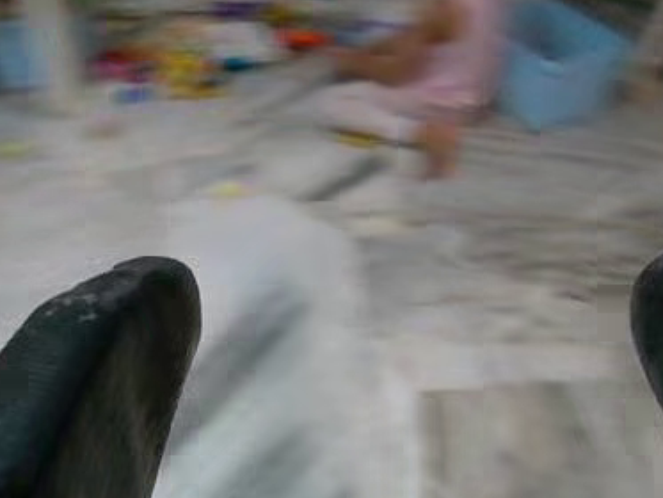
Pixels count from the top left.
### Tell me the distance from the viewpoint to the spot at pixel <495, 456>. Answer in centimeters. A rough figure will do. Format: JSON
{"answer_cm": 96}

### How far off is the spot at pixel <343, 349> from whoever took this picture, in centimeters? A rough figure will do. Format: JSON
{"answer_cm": 108}

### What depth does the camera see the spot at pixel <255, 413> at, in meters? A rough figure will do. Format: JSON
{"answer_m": 1.00}

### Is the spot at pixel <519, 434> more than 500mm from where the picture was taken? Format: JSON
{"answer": true}

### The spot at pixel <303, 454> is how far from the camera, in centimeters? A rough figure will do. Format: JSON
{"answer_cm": 96}

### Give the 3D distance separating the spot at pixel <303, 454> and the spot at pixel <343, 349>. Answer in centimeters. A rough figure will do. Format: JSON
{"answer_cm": 18}

